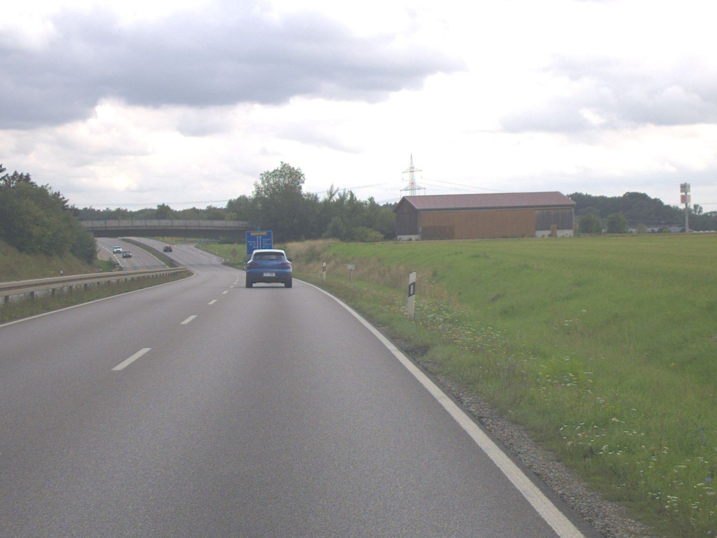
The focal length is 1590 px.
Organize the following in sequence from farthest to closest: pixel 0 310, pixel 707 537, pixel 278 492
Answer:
pixel 0 310 > pixel 278 492 > pixel 707 537

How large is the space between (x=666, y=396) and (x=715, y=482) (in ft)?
26.9

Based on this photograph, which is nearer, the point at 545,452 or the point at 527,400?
the point at 545,452

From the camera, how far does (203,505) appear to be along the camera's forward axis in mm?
9334

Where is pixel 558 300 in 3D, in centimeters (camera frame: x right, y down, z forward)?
(452, 71, 3597)

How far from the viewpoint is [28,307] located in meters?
36.1

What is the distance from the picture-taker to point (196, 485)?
10072 mm

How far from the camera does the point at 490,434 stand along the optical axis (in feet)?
41.8

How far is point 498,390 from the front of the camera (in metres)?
16.4

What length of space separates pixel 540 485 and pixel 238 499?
1974 millimetres

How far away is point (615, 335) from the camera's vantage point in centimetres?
2649

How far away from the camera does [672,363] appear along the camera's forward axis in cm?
2136

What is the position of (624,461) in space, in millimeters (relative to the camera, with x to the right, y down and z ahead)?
(1817, 1309, 10905)

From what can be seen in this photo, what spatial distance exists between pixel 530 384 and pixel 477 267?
4667cm

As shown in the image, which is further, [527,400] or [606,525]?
[527,400]

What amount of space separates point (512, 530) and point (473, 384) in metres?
9.08

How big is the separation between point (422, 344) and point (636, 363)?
3.79 metres

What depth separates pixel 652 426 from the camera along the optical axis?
13.9 m

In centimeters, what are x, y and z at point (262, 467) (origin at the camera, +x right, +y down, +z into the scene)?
(-66, 136, 1095)

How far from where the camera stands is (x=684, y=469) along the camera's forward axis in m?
10.6

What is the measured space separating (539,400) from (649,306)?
14.4 metres

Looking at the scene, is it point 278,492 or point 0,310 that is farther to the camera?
point 0,310

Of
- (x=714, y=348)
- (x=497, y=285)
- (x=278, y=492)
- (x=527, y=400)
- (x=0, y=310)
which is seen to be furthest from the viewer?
(x=497, y=285)
